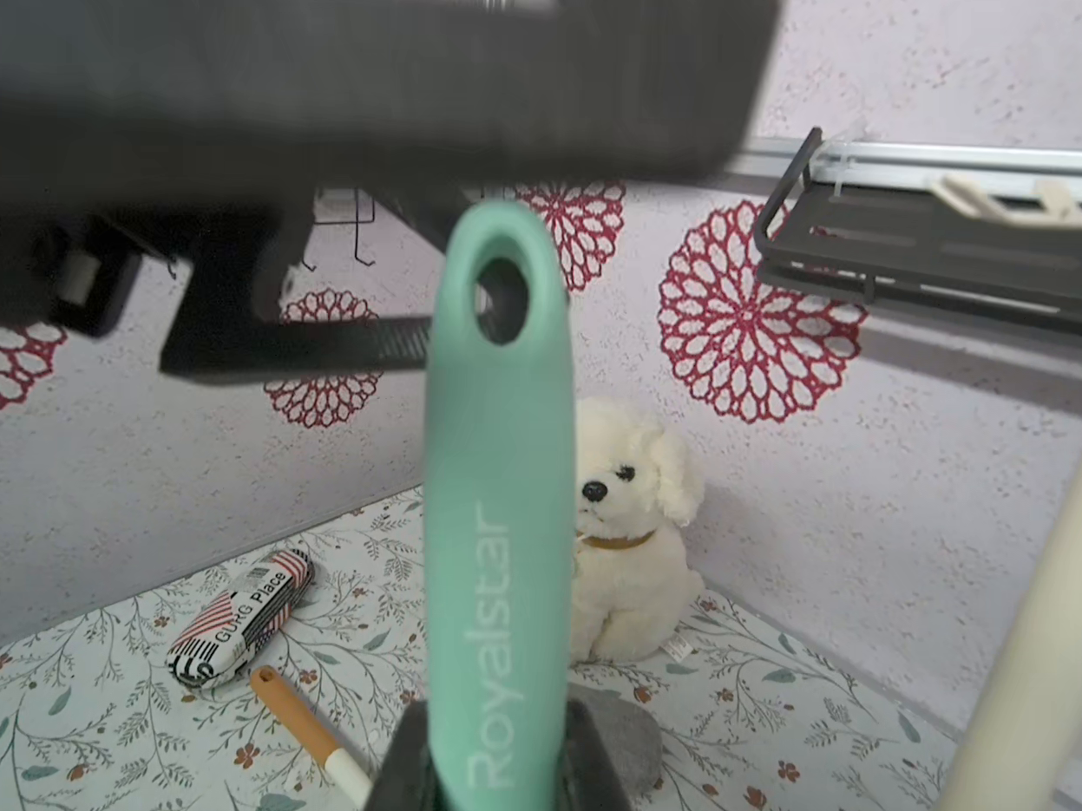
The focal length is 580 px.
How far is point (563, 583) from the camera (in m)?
0.07
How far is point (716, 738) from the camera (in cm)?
47.8
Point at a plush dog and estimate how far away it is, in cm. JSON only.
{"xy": [637, 584], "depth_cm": 51.9}
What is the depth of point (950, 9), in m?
0.43
